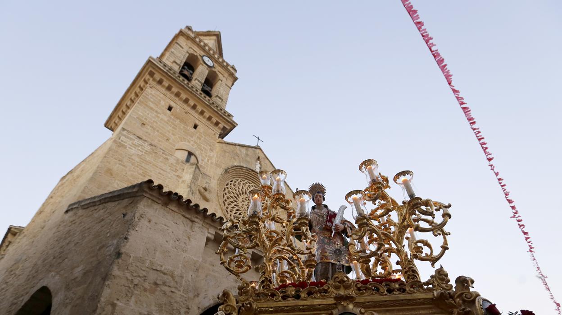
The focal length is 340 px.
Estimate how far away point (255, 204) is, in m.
4.95
